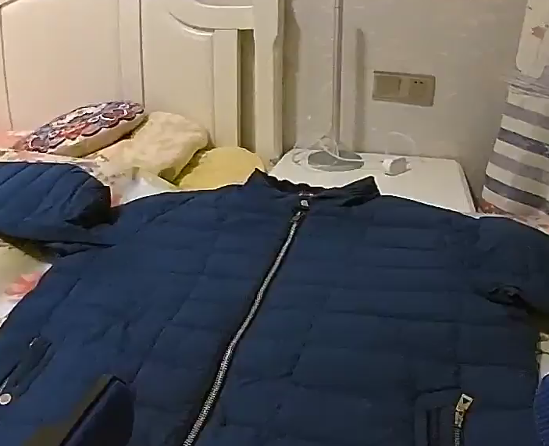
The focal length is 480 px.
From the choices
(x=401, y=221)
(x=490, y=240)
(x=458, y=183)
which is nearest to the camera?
(x=490, y=240)

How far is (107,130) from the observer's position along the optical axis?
1206mm

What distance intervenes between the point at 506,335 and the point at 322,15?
1126 mm

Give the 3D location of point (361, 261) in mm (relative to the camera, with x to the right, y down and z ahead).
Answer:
(97, 43, 531)

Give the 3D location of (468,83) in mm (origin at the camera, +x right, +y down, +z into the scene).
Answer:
(541, -401, 1250)

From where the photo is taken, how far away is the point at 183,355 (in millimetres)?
401

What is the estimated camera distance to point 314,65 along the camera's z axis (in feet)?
4.405

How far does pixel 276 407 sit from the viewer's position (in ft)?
1.123

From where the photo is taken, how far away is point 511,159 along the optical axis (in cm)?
100.4

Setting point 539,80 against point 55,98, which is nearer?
point 539,80

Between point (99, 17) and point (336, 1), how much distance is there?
752 millimetres

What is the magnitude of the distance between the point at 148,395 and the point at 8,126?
1687mm

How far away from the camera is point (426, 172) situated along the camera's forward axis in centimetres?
125.0

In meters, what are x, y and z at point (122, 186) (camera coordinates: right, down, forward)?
(-0.252, -0.062, 0.774)

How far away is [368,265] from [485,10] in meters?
1.012

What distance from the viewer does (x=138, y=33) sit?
138.4 centimetres

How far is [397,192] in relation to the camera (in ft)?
3.717

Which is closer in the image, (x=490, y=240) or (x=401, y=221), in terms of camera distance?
(x=490, y=240)

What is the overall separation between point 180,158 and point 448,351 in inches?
40.11

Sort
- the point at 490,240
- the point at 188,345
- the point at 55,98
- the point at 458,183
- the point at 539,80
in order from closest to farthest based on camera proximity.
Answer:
1. the point at 188,345
2. the point at 490,240
3. the point at 539,80
4. the point at 458,183
5. the point at 55,98

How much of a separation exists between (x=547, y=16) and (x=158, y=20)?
1071 millimetres

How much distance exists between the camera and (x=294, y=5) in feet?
4.208

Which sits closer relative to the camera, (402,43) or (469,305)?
(469,305)
